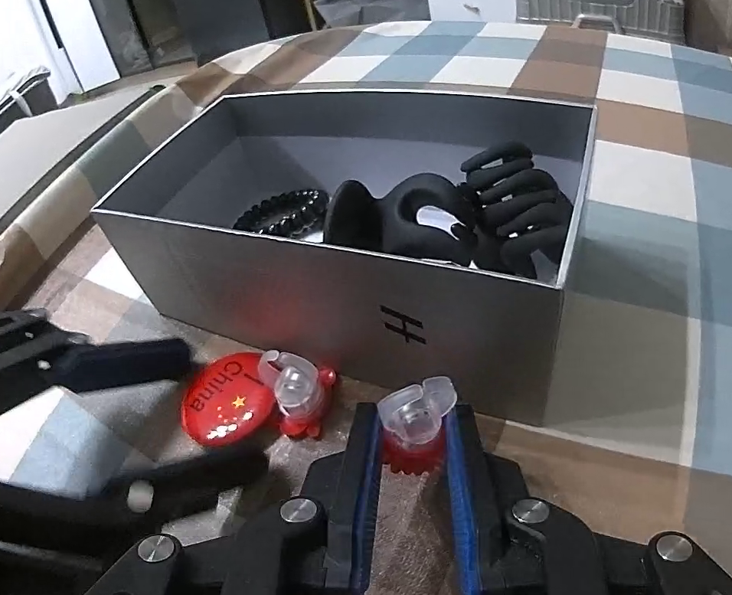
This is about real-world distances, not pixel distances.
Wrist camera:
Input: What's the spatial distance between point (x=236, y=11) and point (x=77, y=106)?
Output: 164.0 centimeters
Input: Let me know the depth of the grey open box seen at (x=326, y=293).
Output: 13.5 centimeters
